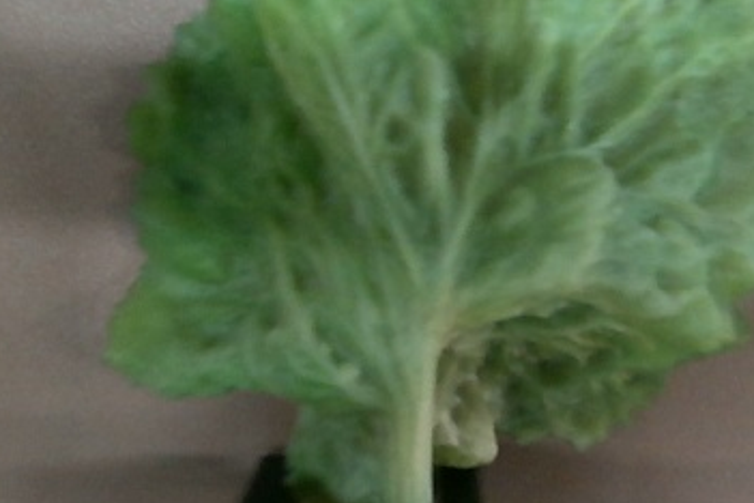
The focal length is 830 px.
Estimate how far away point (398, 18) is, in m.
0.116
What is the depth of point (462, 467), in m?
0.147
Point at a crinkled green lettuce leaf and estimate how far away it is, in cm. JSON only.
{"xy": [467, 228], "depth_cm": 11.8}
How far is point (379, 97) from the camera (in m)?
0.114
